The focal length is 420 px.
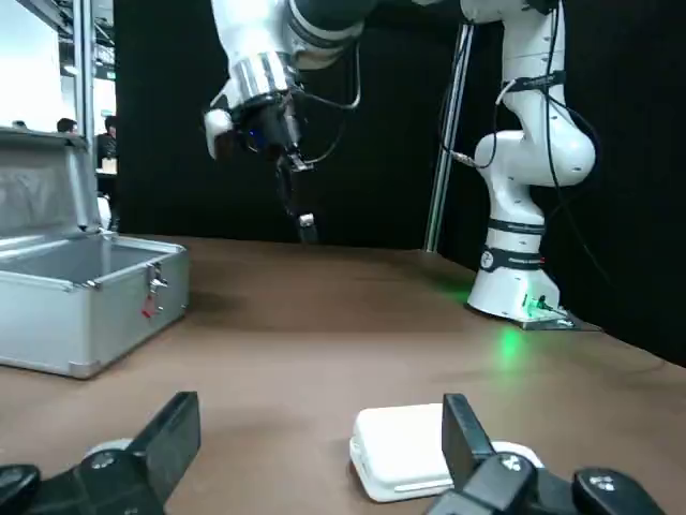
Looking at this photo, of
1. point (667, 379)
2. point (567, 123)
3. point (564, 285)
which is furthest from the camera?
point (564, 285)

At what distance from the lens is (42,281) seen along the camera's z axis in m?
0.462

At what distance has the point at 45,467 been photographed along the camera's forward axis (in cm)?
35.5

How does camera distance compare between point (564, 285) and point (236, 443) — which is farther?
point (564, 285)

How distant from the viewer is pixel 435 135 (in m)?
1.498

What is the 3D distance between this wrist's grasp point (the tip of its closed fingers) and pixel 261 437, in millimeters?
310

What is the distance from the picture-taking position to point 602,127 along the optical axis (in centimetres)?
87.6

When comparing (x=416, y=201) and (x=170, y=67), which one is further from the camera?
(x=416, y=201)

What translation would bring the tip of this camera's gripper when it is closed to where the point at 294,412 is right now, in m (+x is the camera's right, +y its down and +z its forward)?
(-0.050, 0.120, 0.320)

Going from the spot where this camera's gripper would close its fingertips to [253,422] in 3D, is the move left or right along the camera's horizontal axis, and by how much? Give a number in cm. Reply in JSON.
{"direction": "left", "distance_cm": 9.1}

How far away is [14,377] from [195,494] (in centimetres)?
29.6

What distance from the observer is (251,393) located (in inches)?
19.91

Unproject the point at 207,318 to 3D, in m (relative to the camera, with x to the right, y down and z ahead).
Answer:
(-0.236, 0.094, 0.713)

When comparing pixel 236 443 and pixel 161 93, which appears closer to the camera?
pixel 236 443

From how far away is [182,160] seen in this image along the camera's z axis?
1.315m

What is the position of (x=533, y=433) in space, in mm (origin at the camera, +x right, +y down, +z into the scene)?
(223, 202, 489)

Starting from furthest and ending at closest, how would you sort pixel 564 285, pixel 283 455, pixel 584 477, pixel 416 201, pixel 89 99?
pixel 416 201
pixel 89 99
pixel 564 285
pixel 283 455
pixel 584 477

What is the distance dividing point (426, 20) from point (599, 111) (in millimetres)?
762

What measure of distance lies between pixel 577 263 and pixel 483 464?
971 mm

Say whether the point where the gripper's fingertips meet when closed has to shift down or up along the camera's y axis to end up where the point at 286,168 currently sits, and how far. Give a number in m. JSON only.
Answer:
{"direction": "up", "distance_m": 0.173}

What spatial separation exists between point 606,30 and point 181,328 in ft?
3.366

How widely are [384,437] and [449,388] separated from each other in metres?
0.224

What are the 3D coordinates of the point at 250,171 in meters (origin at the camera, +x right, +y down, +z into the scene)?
(-0.311, -0.304, 1.368)

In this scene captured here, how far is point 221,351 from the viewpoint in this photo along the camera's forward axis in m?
0.603

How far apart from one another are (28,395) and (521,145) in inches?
35.09

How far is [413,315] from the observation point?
84.9 cm

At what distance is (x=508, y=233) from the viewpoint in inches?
33.81
